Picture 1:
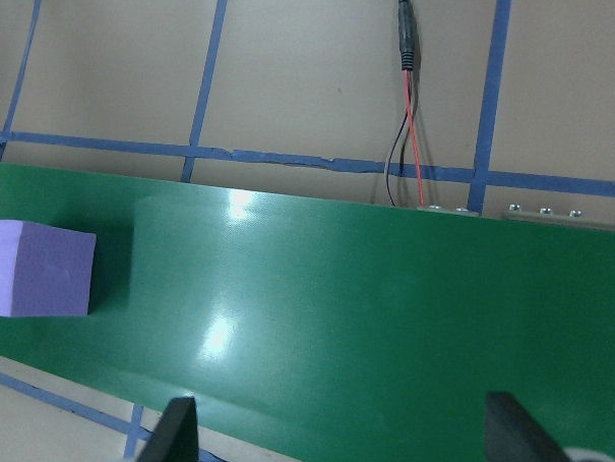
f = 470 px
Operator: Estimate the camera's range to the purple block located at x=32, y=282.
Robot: It's 29.8 cm away.
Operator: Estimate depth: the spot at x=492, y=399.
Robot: The spot at x=492, y=399 sits about 14.0 cm away.
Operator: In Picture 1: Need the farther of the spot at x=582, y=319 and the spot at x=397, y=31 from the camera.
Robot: The spot at x=397, y=31, I'd say.
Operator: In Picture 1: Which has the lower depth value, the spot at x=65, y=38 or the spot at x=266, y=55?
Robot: The spot at x=266, y=55 is closer.
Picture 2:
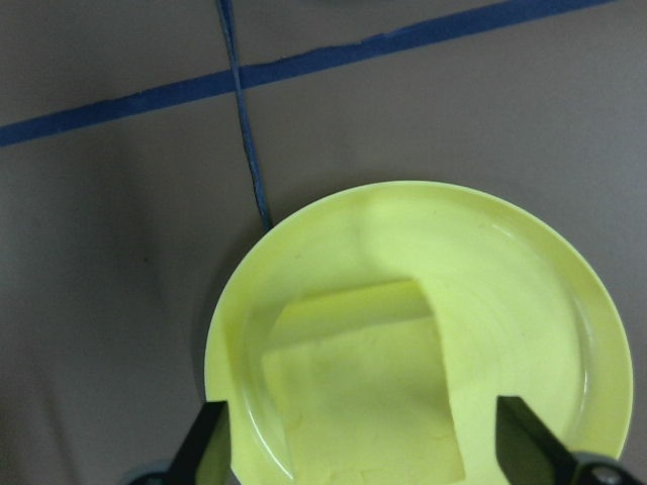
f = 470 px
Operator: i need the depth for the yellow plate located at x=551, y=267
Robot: Around 20.5 cm.
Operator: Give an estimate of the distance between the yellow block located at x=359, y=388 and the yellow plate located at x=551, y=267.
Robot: It comes to 10.1 cm.
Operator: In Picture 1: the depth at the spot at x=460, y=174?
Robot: The camera is 33.0 cm from the spot at x=460, y=174.
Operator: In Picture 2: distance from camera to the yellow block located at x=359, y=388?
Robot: The yellow block located at x=359, y=388 sits about 17.6 cm away.
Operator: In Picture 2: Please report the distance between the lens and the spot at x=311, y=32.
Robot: Somewhere near 21.2 cm.
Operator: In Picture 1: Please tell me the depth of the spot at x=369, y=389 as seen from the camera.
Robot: Roughly 26.1 cm from the viewpoint.
